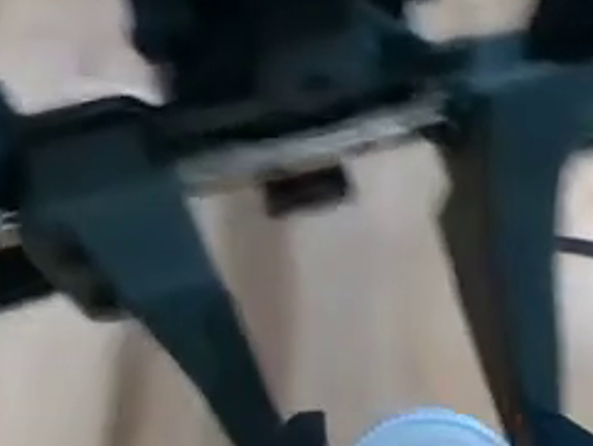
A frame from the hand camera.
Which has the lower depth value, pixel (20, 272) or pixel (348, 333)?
That's pixel (20, 272).
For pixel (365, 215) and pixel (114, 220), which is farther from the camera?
Pixel (365, 215), by depth.
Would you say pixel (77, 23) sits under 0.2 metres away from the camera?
Nope.
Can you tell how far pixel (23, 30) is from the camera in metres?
Around 0.480 metres.
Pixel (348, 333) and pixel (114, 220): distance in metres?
Just about 0.289 metres.
